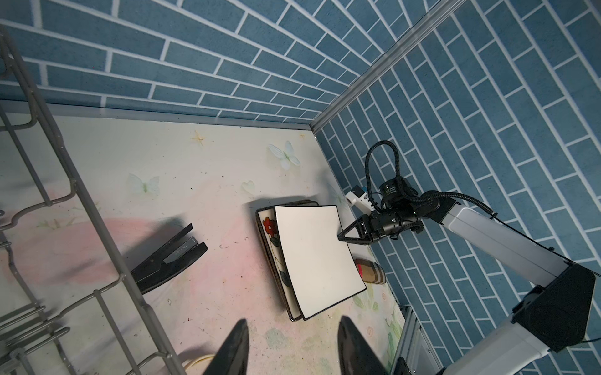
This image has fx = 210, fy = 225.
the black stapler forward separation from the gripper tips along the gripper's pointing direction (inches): 6.4
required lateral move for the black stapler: left
